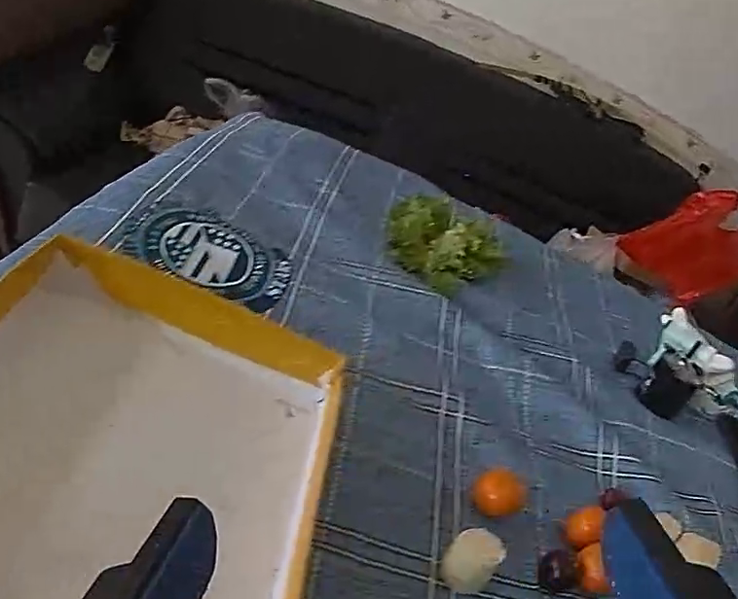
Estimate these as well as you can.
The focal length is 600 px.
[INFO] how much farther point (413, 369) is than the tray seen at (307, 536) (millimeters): 214
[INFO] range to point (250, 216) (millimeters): 595
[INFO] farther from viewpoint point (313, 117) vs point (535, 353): point (313, 117)
